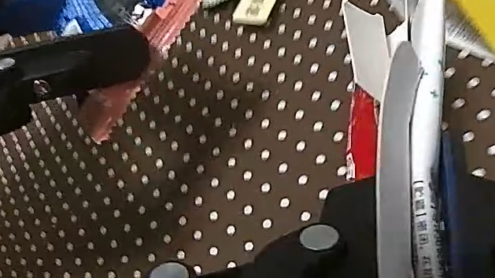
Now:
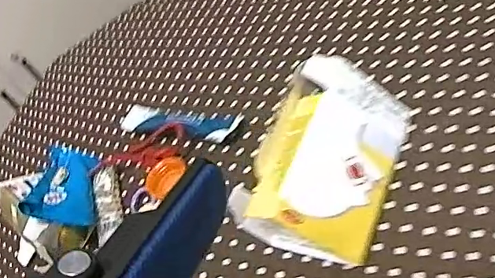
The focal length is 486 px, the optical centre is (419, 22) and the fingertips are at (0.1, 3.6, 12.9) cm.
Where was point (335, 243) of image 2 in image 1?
[487, 24]
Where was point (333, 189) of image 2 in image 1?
out of view
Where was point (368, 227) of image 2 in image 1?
out of view
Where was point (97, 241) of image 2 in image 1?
out of view
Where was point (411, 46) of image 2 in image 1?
out of view
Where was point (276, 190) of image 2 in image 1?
out of view
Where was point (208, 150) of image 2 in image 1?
out of view
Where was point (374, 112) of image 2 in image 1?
out of view
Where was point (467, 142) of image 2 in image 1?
out of view
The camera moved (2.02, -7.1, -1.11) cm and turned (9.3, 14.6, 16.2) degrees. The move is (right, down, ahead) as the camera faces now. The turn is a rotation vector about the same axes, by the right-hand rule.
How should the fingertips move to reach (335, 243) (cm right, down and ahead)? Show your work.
In image 1: (487, 24)
Lens distortion: too large to triangulate
Estimated depth: about 20.7 cm
Right of the camera: about -3.9 cm
Down from the camera: about 10.3 cm
From the fingertips = (right, down, depth) - fingertips = (-3.9, 10.3, 20.7) - (0.1, 3.6, 12.9) = (-4.0, 6.7, 7.8) cm
Between the fingers? no
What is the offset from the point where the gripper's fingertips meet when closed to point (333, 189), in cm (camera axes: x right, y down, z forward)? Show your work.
In image 1: out of view, so can't triangulate
Estimated depth: about 21.9 cm
Right of the camera: about -4.1 cm
Down from the camera: about 8.0 cm
From the fingertips = (right, down, depth) - fingertips = (-4.1, 8.0, 21.9) - (0.1, 3.6, 12.9) = (-4.2, 4.4, 9.0) cm
Between the fingers? no
